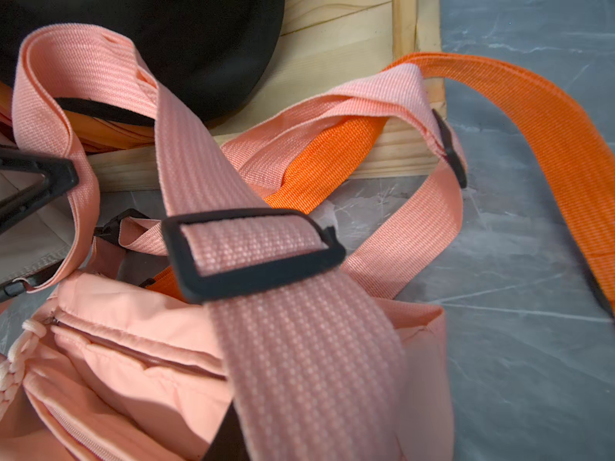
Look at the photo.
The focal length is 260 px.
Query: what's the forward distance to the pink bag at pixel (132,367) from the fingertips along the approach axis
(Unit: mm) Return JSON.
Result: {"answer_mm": 28}
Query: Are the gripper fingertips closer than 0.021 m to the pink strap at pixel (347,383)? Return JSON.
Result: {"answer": false}
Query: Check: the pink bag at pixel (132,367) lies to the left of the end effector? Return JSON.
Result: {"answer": true}
